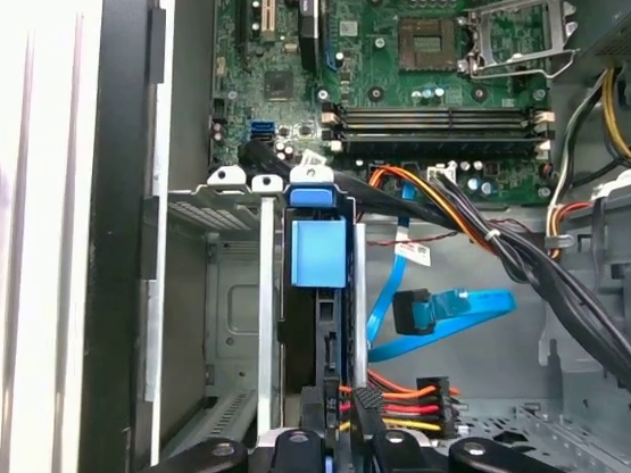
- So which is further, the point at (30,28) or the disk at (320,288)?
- The point at (30,28)
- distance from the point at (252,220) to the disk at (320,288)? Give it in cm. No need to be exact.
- 10 cm
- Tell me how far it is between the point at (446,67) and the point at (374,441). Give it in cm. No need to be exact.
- 29 cm
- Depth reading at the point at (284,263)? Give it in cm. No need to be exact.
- 18 cm
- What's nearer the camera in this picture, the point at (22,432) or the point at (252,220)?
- The point at (252,220)
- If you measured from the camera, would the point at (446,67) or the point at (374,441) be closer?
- The point at (374,441)
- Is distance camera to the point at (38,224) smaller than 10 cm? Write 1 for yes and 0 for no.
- 0
